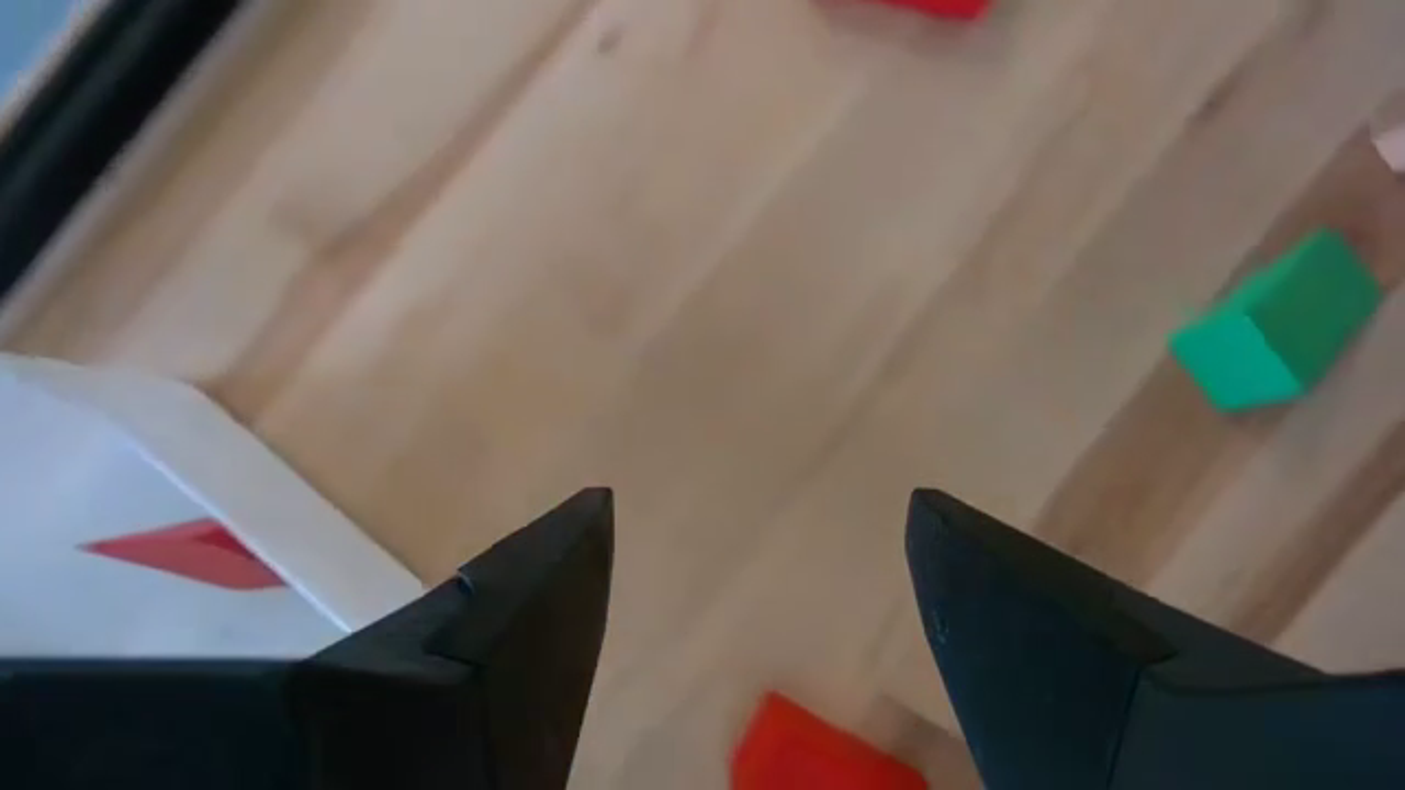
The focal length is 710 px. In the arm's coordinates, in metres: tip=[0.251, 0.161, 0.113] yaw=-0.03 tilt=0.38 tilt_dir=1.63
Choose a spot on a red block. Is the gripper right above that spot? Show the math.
Red block: at (797, 755)
Where the gripper would land: (754, 471)
Error right in the image ≈ 0.014 m
Error up in the image ≈ -0.093 m
Image right, in the arm's axes = (cos(yaw), sin(yaw)) = (cos(-0.03), sin(-0.03)) = (1.000, -0.030)
Image up, in the arm's axes = (-sin(yaw), cos(yaw)) = (0.030, 1.000)
Move = error right * image right + error up * image up = 0.014 * (1.000, -0.030) + (-0.093) * (0.030, 1.000) = (0.011, -0.093) m
New position = tip + move = (0.251, 0.161) + (0.011, -0.093) = (0.262, 0.068) m
Distance to move = sqrt(0.011^2 + (-0.093)^2) = 0.094 m
Lined up (within 0.02 m)? 0.094 >= 0.02, so no
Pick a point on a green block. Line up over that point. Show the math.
Green block: at (1261, 347)
Where the gripper would land: (754, 471)
Error right in the image ≈ 0.153 m
Error up in the image ≈ 0.039 m
Image right, in the arm's axes = (cos(yaw), sin(yaw)) = (cos(-0.03), sin(-0.03)) = (1.000, -0.030)
Image up, in the arm's axes = (-sin(yaw), cos(yaw)) = (0.030, 1.000)
Move = error right * image right + error up * image up = 0.153 * (1.000, -0.030) + 0.039 * (0.030, 1.000) = (0.154, 0.034) m
New position = tip + move = (0.251, 0.161) + (0.154, 0.034) = (0.405, 0.195) m
Distance to move = sqrt(0.154^2 + 0.034^2) = 0.158 m
Lined up already (within 0.02 m)? 0.158 >= 0.02, so no
